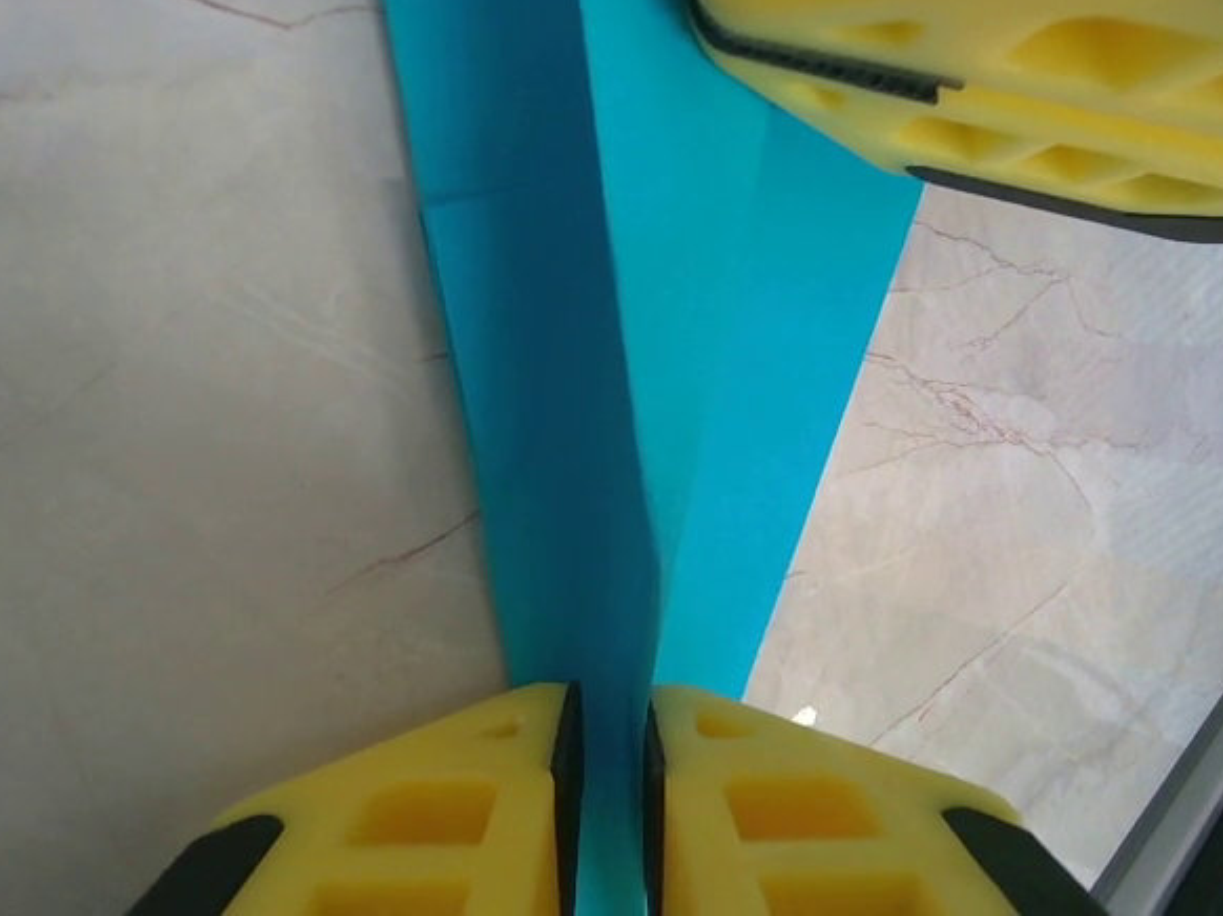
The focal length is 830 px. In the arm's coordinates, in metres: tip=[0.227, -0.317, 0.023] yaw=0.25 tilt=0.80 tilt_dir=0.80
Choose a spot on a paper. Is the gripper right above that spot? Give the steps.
Paper: at (551, 391)
Where the gripper would land: (608, 726)
Error right in the picture ≈ -0.009 m
Error up in the picture ≈ 0.038 m
Picture right, in the arm's axes = (cos(yaw), sin(yaw)) = (cos(0.25), sin(0.25)) = (0.969, 0.247)
Picture up, in the arm's axes = (-sin(yaw), cos(yaw)) = (-0.247, 0.969)
Move = error right * picture right + error up * picture up = -0.009 * (0.969, 0.247) + 0.038 * (-0.247, 0.969) = (-0.018, 0.035) m
Target = tip + move = (0.227, -0.317) + (-0.018, 0.035) = (0.209, -0.282) m
Length of the move = sqrt((-0.018)^2 + 0.035^2) = 0.039 m
Lined up (within 0.02 m)? 0.039 >= 0.02, so no
